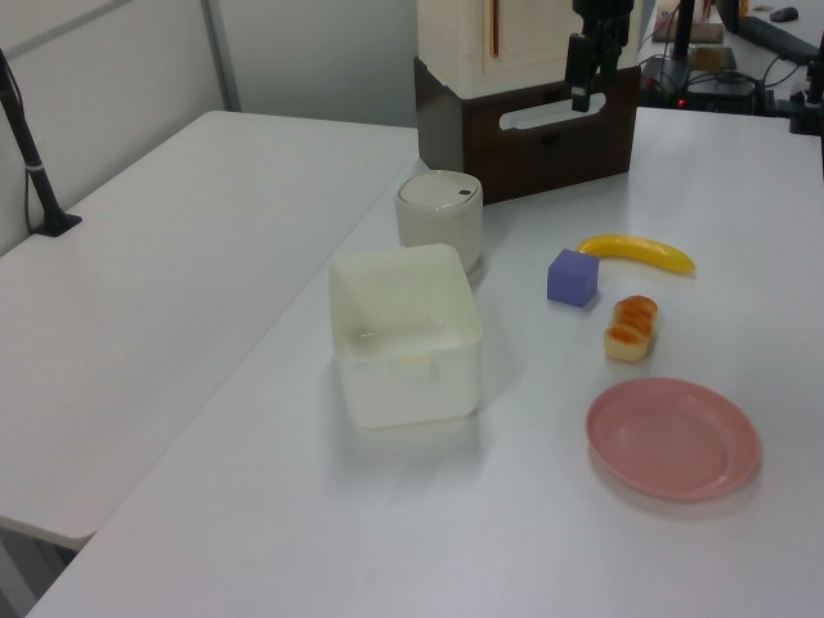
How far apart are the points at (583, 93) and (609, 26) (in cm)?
8.7
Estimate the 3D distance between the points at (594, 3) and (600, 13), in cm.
1.4
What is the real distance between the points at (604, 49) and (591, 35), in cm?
2.9
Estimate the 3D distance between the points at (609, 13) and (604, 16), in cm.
0.6
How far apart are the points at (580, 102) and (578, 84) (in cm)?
3.6
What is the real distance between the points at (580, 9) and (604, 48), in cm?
5.7
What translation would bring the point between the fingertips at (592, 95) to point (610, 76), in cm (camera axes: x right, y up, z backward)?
2.9, 3.1, -1.7
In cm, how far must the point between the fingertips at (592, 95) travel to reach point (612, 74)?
4.7
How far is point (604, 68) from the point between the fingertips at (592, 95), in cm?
4.8
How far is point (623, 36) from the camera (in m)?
1.046
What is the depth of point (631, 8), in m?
0.957
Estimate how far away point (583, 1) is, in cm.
94.9
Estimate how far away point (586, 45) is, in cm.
94.4
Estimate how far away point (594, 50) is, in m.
0.982
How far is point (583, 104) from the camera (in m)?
1.012
